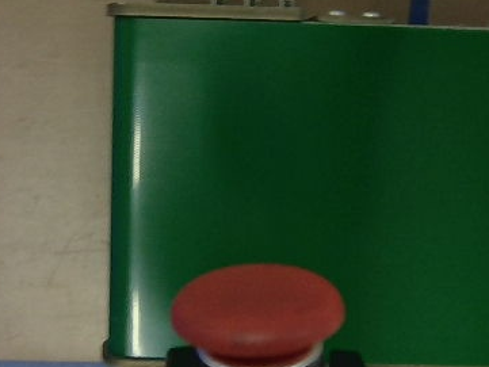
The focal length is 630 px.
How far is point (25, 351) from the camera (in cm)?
35.8
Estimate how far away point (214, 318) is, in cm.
14.1
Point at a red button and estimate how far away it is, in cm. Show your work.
Location: (255, 314)
Edges: (172, 315), (343, 315)
Apparent size = 343 - 172 = 171 px
Physical size: about 4.0 cm
Depth = focal length * physical size / apparent size = 630 * 4.0 / 171 = 14.7 cm
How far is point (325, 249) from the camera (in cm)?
27.8
